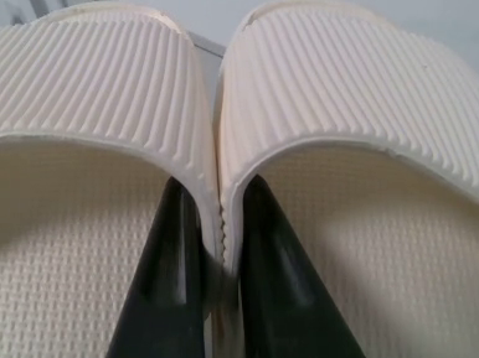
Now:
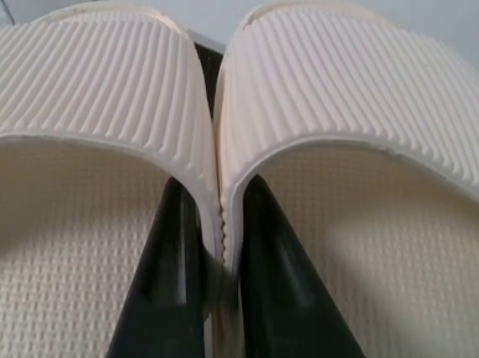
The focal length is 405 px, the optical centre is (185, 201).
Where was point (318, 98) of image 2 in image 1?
moved
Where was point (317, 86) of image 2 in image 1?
moved
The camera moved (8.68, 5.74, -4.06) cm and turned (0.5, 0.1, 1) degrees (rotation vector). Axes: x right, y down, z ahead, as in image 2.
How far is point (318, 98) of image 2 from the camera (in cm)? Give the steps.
In image 1: it moved, so can't triangulate
Depth by eye: about 10.5 cm
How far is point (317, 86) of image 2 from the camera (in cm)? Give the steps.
In image 1: it moved, so can't triangulate
Depth by eye: about 11.0 cm
